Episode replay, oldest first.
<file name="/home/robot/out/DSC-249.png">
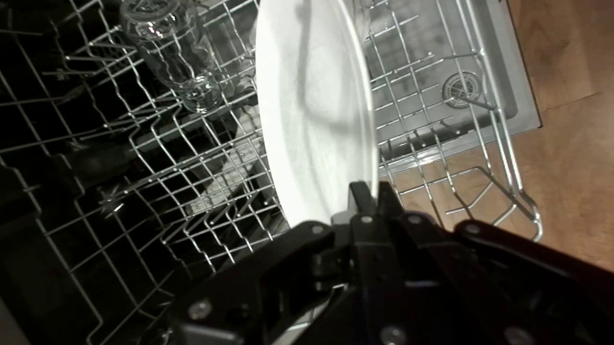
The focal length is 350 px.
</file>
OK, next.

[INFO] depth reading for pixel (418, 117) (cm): 85
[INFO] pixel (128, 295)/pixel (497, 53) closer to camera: pixel (128, 295)
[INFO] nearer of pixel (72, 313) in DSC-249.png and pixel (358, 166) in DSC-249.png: pixel (358, 166) in DSC-249.png
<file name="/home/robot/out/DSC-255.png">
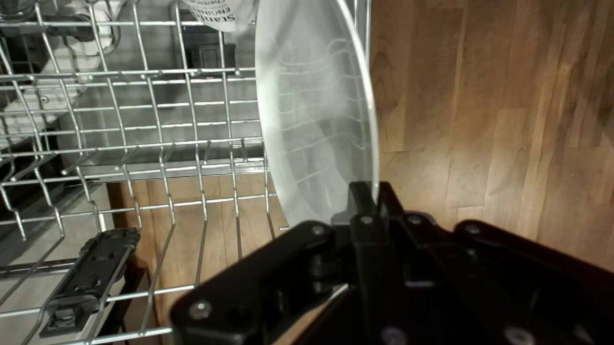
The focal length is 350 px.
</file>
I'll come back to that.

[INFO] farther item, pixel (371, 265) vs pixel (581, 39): pixel (581, 39)
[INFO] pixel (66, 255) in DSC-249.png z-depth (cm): 46
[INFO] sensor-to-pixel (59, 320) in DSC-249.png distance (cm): 42
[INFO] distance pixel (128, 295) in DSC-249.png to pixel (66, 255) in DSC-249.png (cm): 11
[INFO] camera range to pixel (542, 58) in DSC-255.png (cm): 111
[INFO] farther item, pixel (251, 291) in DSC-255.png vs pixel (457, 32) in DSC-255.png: pixel (457, 32) in DSC-255.png
